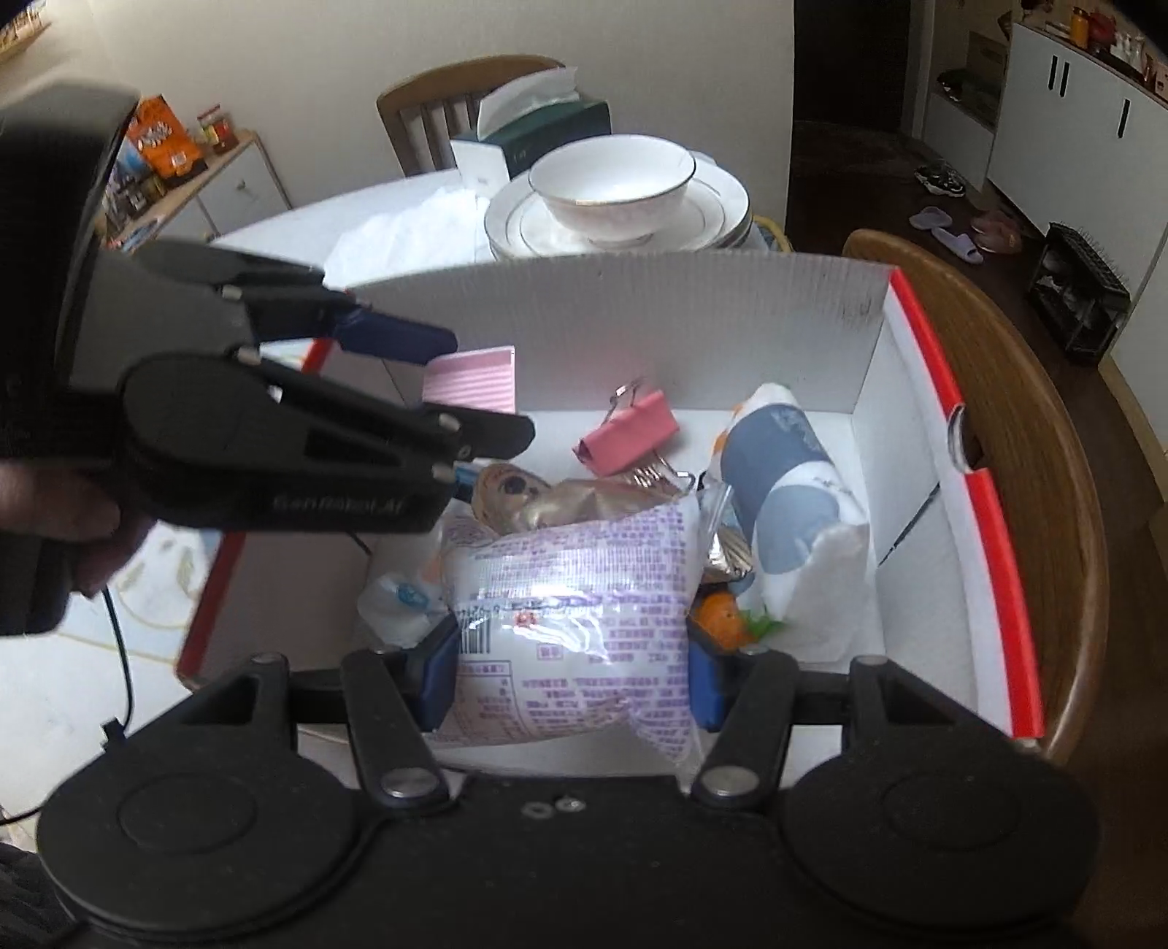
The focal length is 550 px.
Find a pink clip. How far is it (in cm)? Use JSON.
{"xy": [630, 433], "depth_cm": 27.9}
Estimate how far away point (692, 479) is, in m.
0.286
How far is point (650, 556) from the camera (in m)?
0.123
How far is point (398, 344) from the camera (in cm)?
20.8
